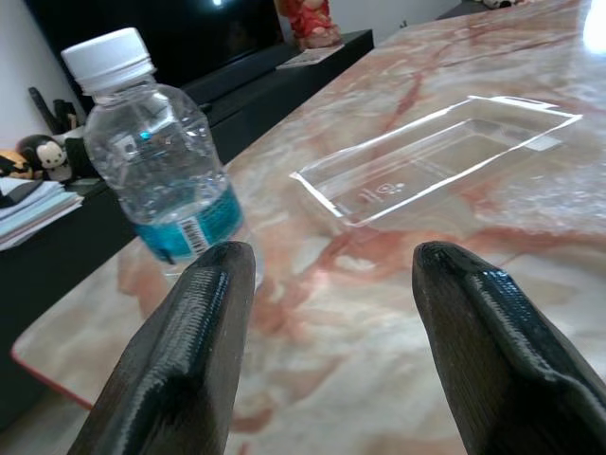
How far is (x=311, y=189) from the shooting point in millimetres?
285

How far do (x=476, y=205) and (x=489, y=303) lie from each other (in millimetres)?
175

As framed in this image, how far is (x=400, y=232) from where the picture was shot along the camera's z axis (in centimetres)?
22.3

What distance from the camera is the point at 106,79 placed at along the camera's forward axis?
0.153 metres

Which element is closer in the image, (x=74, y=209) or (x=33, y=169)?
(x=74, y=209)

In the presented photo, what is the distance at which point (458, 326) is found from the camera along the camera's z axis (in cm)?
7.3

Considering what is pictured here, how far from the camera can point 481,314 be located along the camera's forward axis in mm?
66

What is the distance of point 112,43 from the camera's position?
147mm

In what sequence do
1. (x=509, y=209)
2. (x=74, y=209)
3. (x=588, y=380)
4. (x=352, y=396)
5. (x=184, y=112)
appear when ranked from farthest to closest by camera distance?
(x=74, y=209) → (x=509, y=209) → (x=184, y=112) → (x=352, y=396) → (x=588, y=380)

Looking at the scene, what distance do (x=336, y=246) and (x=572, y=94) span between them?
25.9 cm

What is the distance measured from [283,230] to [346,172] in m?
0.077

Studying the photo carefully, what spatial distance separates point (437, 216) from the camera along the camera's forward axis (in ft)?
0.738

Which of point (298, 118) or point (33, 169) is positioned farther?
point (33, 169)

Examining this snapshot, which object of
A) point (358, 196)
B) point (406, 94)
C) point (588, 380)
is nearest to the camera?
point (588, 380)

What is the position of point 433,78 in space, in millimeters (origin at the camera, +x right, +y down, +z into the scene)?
(161, -179, 466)

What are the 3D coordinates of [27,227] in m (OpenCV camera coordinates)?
(-0.541, 0.009, 0.751)

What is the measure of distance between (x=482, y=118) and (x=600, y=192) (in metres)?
0.137

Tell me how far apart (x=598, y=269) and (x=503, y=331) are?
0.461 feet

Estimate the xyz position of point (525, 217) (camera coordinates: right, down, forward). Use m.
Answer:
(0.120, -0.003, 0.204)

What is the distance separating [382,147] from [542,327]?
0.903 ft

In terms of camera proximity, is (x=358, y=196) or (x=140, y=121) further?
(x=358, y=196)

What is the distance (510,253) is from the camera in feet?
0.610

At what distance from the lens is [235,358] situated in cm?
7.6
